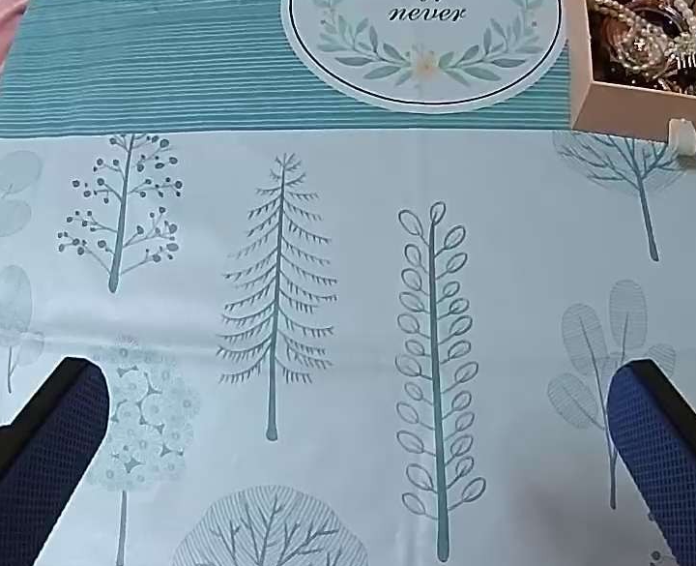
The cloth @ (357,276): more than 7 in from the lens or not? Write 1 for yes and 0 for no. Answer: 1
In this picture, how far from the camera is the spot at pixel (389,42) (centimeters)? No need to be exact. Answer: 37 cm.
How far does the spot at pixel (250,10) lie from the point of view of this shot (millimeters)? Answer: 386 mm, roughly.
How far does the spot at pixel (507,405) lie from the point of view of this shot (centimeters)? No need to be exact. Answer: Close to 30 cm.
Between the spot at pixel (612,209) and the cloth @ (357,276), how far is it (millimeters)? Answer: They're about 153 mm apart.
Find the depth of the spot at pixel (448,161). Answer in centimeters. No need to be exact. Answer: It's roughly 34 cm from the lens.
